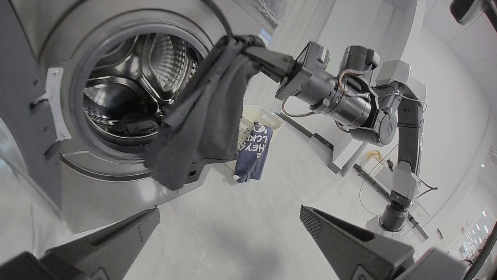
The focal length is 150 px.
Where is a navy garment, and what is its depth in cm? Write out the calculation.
Pixel: (253, 153)
Edges: (244, 182), (261, 123)
Size in pixels = √((261 − 244)² + (182 − 123)²) = 61 px
Physical size ≈ 33.3 cm
Distance = focal length × physical size / size in pixels = 150 × 33.3 / 61 = 81.9 cm
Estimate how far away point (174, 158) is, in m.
0.211
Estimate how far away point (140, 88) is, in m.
0.507
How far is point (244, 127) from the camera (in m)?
0.784
